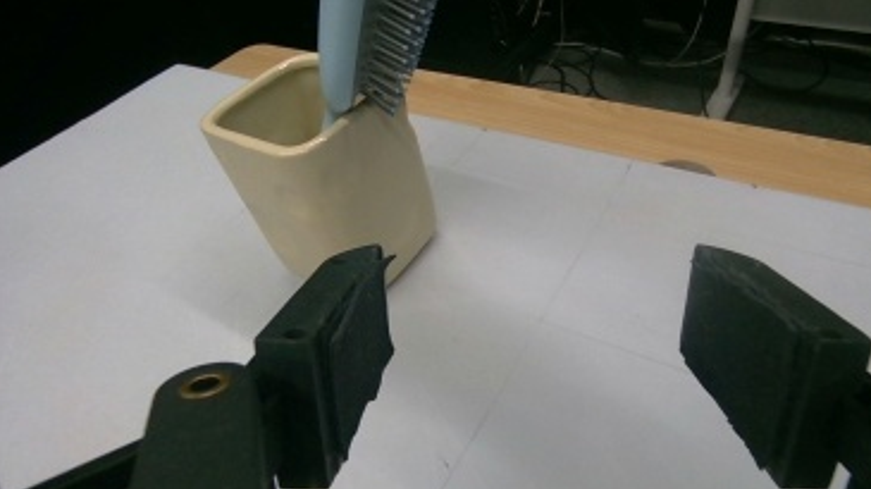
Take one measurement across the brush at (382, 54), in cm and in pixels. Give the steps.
Real size ≈ 4.1 cm
Edges: (320, 54), (418, 54)
Apparent size = 418 - 320 = 98 px
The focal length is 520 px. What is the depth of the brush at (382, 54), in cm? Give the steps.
Depth = focal length × real size / apparent size = 520 × 4.1 / 98 = 21.8 cm
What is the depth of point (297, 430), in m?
0.073
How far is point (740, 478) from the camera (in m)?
0.211
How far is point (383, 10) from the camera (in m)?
0.210
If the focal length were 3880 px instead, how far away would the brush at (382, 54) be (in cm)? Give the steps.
Depth = focal length × real size / apparent size = 3880 × 4.1 / 98 = 162.3 cm
